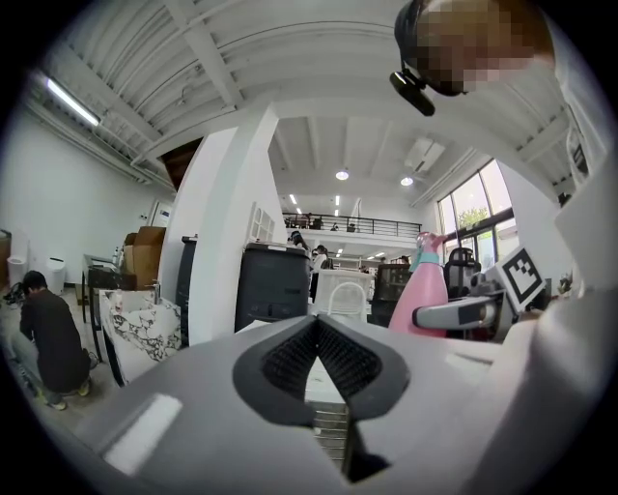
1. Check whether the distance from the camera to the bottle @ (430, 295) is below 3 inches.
No.
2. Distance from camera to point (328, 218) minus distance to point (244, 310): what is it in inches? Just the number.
223.6
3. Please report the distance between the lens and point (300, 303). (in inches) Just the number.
40.5
